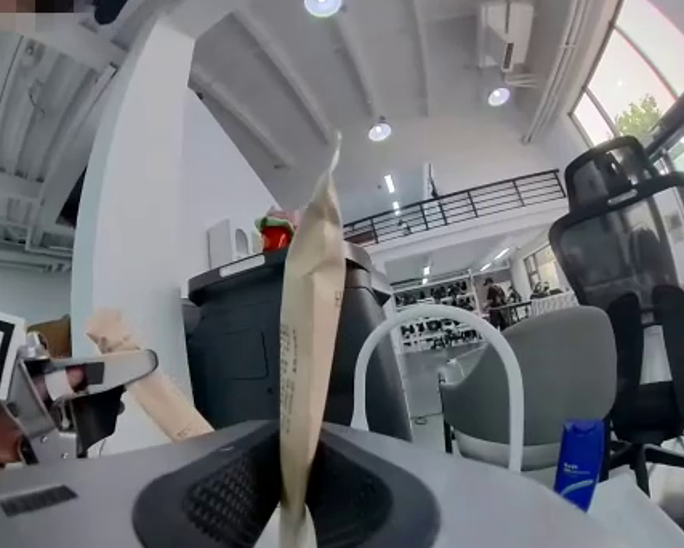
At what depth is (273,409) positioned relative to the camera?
0.500m

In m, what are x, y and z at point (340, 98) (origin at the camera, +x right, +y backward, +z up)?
(0.086, -4.881, 3.904)

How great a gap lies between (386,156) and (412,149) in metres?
0.640

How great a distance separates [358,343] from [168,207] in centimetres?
64.4

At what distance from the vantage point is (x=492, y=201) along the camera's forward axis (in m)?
5.287

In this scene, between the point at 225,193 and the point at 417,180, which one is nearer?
the point at 225,193

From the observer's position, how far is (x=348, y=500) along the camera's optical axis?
65 mm

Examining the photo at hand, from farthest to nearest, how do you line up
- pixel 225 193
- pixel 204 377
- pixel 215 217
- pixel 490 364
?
pixel 225 193, pixel 215 217, pixel 204 377, pixel 490 364

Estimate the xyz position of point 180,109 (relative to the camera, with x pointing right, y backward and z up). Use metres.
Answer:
(-0.573, -0.701, 0.642)

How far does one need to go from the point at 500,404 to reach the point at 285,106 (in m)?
6.193

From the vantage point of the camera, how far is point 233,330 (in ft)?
1.864

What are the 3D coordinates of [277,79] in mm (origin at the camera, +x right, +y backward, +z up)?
(-1149, -4230, 4063)

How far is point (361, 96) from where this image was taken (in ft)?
16.067

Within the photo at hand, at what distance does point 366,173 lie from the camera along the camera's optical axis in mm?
6276

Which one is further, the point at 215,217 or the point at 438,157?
the point at 438,157

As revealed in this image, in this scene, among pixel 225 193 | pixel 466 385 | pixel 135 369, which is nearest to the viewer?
pixel 135 369

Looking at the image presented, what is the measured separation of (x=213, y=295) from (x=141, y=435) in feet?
1.296

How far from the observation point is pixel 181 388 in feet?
1.567

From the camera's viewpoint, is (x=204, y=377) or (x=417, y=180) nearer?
(x=204, y=377)

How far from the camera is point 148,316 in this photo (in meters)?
0.450

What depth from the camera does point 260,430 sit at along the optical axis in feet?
0.283

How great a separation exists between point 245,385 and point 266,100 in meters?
5.933

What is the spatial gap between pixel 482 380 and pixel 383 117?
20.320 ft
